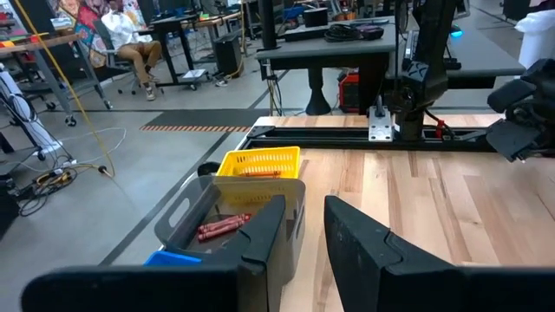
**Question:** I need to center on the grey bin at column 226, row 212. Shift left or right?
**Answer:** Going by the photo, left.

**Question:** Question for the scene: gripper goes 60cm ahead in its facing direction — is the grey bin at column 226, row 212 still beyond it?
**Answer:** no

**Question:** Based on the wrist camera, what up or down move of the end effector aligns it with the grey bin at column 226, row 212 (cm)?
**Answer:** 21.0cm down in the tool frame.

